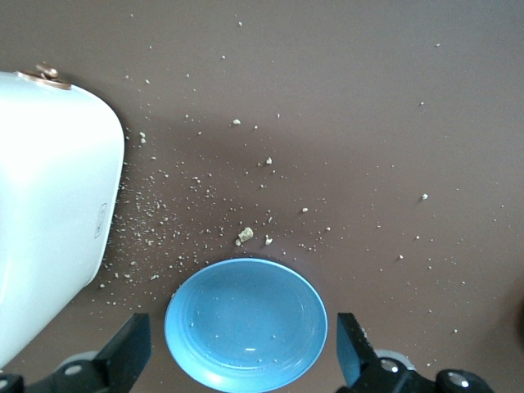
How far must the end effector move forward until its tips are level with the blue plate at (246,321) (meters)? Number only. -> 0.229
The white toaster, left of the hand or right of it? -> left
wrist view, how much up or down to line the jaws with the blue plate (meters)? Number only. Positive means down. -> +0.113
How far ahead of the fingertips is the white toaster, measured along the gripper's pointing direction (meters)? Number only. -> 0.067
